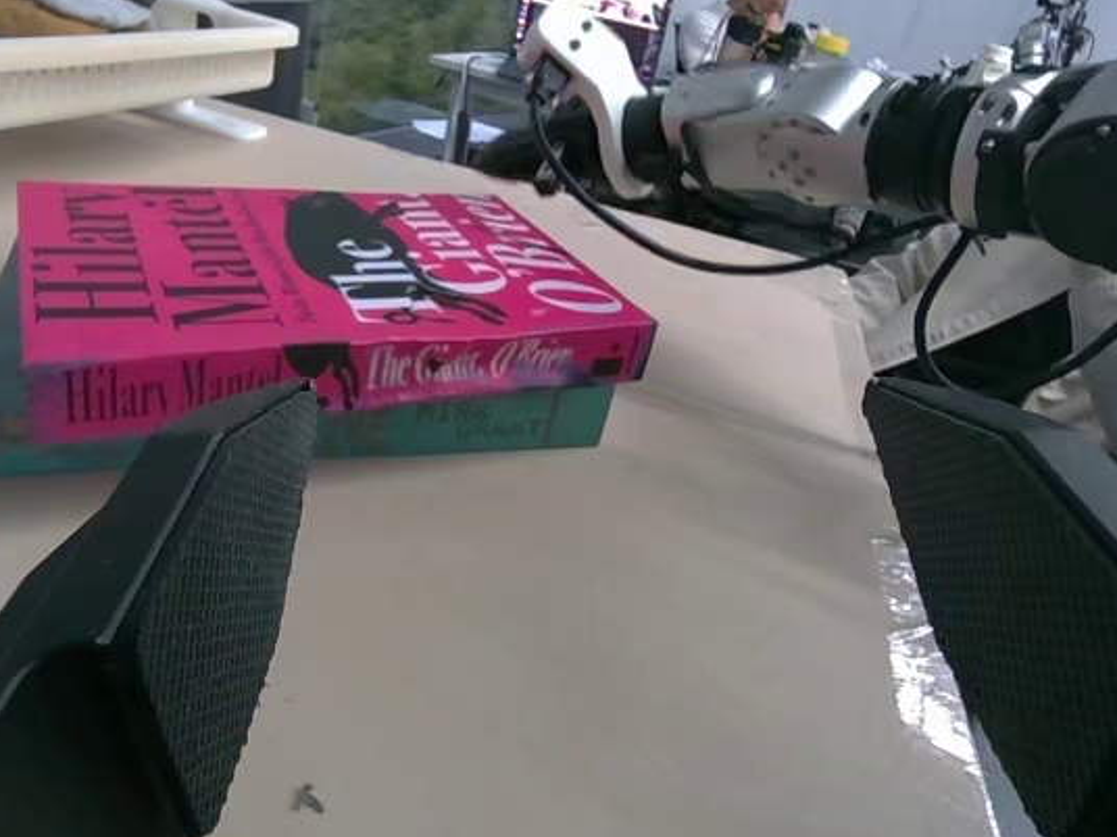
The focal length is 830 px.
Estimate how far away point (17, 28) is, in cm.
50.5
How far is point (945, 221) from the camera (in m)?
0.355
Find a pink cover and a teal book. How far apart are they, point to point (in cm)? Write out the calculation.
Pink cover: at (171, 300), depth ~ 27.6 cm
Teal book: at (538, 417), depth ~ 34.0 cm
Gap across the image ~ 13.3 cm
Depth gap = 34.0 - 27.6 = 6.4 cm
Straight-line distance = sqrt(gap across the image**2 + depth gap**2) = sqrt(13.3**2 + 6.4**2) = 14.8 cm
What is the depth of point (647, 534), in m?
0.314
